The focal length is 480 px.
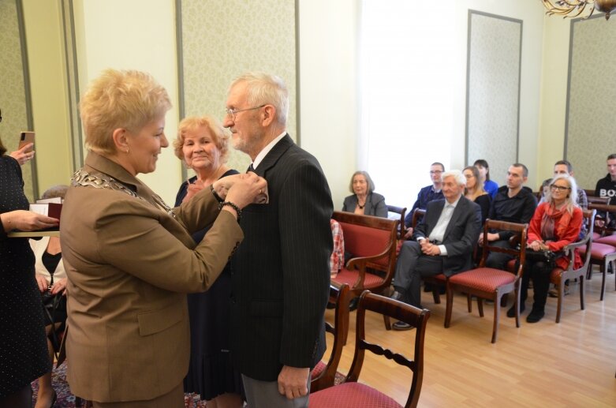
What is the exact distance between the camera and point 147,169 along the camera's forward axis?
1.21 metres

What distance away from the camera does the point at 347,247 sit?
13.9ft

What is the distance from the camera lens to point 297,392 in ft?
4.35

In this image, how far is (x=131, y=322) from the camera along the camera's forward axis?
1112mm

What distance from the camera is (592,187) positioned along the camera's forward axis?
680 centimetres

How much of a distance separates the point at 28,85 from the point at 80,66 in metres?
0.63

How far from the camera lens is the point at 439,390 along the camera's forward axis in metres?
2.82

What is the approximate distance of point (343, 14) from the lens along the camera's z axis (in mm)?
5062

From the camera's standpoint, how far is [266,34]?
453 centimetres

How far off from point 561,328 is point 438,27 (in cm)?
377

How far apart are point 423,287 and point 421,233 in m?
0.87

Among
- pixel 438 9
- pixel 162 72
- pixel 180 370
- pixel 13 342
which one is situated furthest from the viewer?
pixel 438 9

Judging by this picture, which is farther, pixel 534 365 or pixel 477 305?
pixel 477 305

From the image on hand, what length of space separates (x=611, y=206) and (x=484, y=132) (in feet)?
6.44

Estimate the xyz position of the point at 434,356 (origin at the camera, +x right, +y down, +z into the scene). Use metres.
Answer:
(0.88, 1.06, 3.31)

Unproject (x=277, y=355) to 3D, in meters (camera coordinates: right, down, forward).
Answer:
(-0.09, 0.42, 1.34)

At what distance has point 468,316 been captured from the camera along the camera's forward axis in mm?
4125

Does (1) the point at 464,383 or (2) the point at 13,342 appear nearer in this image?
(2) the point at 13,342

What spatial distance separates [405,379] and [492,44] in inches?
204

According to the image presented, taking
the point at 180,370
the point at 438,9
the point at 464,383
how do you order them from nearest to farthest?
the point at 180,370, the point at 464,383, the point at 438,9

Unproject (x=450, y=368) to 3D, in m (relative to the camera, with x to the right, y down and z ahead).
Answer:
(0.93, 1.07, 3.10)

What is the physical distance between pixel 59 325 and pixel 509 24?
6651 millimetres

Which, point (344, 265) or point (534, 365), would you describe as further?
point (344, 265)
